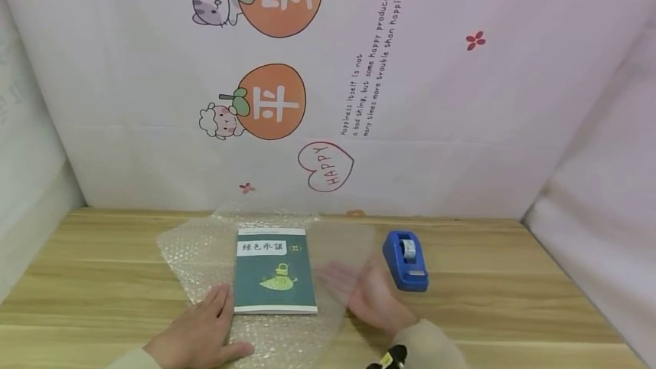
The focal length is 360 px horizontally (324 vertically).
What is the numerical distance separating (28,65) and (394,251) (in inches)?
29.83

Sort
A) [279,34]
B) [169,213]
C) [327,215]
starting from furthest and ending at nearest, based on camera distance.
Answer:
[327,215] > [169,213] > [279,34]

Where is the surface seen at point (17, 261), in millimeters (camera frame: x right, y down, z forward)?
(-540, 155, 569)

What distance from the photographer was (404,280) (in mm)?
691

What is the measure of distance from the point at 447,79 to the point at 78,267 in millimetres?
752

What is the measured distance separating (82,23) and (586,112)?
0.90 meters

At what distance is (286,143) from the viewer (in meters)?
0.69

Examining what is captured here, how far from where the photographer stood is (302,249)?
2.437 feet

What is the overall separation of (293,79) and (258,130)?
0.415 ft

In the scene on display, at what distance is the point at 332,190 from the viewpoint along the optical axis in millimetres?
780

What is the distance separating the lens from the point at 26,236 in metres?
0.58

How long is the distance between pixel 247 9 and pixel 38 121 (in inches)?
18.03

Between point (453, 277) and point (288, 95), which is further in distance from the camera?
point (453, 277)

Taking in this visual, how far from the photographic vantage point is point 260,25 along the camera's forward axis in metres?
0.54

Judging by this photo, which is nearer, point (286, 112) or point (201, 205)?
point (286, 112)

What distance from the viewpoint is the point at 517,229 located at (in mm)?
890

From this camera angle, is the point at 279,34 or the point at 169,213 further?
the point at 169,213

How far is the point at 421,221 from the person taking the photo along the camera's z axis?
0.87m

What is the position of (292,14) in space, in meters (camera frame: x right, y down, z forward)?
(-0.052, -0.288, 0.532)

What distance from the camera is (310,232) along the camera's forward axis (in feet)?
2.55

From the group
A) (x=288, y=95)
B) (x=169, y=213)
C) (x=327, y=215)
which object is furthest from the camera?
(x=327, y=215)

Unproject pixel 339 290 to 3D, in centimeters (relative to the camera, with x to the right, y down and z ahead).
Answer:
(1.7, 20.0, 65.2)

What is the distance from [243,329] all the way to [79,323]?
0.849 ft
